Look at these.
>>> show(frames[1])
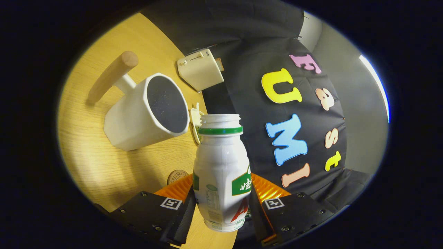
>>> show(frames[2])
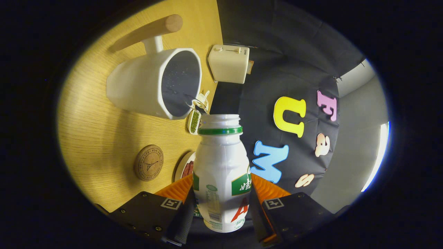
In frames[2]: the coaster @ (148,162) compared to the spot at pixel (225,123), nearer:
the spot at pixel (225,123)
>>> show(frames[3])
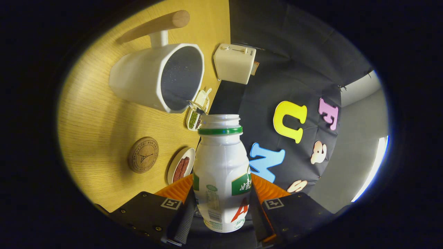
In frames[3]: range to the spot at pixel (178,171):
31.7 centimeters
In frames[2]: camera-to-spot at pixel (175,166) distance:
31.9 centimeters
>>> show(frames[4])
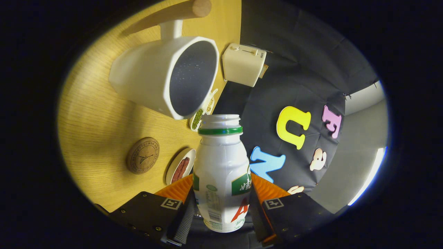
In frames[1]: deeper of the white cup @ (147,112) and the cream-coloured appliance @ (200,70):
the cream-coloured appliance
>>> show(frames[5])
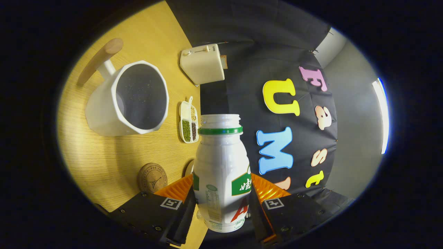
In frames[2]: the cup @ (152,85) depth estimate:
6.2 centimeters
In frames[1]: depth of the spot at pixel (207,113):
72.0 centimeters
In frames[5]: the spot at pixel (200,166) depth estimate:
9.1 centimeters
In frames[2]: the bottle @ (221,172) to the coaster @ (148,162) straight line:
18.4 centimeters
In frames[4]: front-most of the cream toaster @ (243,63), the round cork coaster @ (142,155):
the round cork coaster
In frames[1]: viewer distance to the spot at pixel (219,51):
69.0 centimeters
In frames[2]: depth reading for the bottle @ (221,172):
8.3 centimeters
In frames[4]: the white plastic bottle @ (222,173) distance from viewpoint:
8.4 centimeters
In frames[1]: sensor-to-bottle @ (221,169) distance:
8.4 centimeters
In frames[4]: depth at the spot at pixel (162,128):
22.8 centimeters
